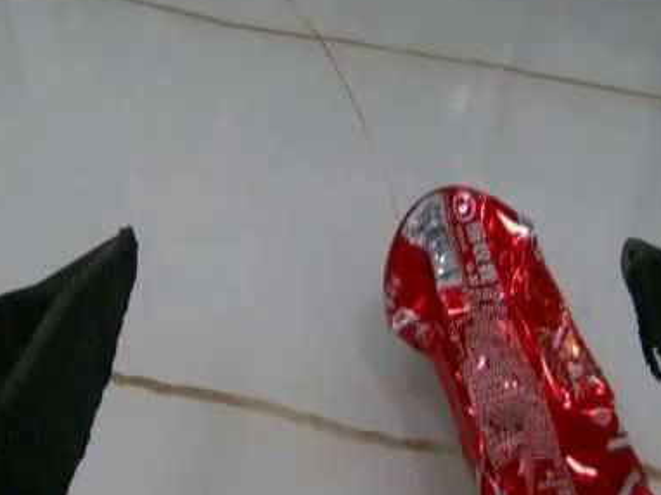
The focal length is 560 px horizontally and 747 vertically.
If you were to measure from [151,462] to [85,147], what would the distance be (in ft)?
0.584

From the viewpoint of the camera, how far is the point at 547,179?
306 mm

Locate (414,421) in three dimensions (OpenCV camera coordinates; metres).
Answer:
(0.031, 0.048, 0.206)

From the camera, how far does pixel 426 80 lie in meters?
0.377

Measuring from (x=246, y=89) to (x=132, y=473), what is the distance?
0.223 m

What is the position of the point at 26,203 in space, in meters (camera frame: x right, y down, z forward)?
(-0.157, -0.017, 0.284)

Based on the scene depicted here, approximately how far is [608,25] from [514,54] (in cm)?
9.9

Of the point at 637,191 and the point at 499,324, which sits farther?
the point at 637,191

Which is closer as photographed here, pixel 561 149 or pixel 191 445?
pixel 191 445

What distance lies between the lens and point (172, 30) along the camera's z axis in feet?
1.386

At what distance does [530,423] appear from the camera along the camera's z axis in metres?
0.164

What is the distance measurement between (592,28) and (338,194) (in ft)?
0.885

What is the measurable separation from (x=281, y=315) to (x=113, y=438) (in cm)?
7.5

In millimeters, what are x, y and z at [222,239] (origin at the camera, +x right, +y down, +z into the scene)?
(-52, -3, 268)

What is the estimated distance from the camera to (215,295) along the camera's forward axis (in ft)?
0.802

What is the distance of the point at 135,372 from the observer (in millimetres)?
217

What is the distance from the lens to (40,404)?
7.9cm

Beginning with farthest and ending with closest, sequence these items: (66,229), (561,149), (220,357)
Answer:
1. (561,149)
2. (66,229)
3. (220,357)

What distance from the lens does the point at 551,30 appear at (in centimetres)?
43.5

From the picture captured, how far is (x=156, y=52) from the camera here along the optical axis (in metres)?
0.396

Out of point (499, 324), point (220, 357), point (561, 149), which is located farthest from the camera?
point (561, 149)

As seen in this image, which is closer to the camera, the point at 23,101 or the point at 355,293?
the point at 355,293

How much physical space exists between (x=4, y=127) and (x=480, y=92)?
29.8 cm
